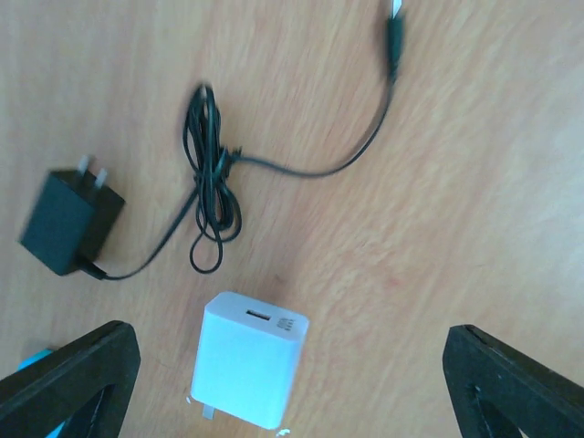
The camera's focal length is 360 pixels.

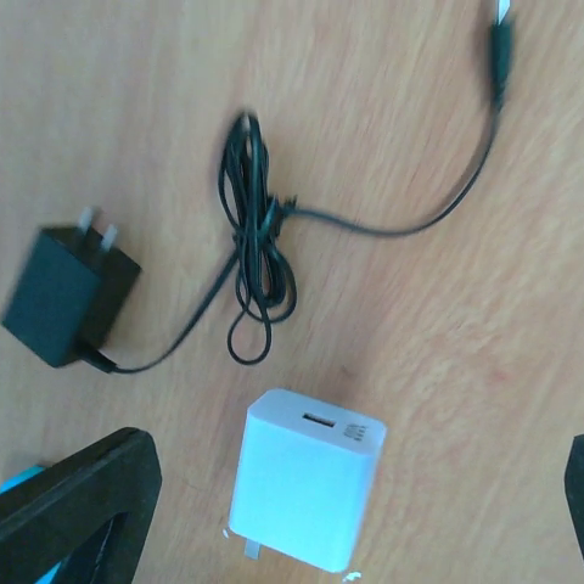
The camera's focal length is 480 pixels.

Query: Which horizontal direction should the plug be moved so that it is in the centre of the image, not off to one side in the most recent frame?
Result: right
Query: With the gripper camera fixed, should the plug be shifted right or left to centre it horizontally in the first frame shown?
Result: right
